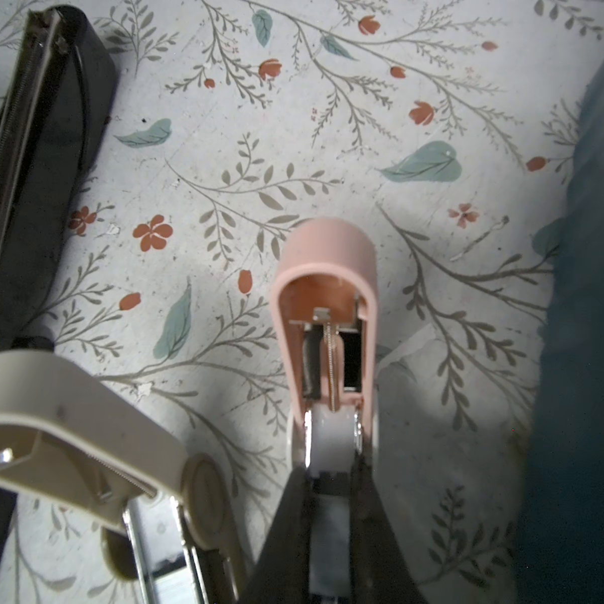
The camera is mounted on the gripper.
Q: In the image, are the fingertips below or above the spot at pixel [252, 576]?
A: above
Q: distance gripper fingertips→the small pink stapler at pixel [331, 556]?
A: about 1.5 cm
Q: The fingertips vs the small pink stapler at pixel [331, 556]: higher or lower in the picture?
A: higher
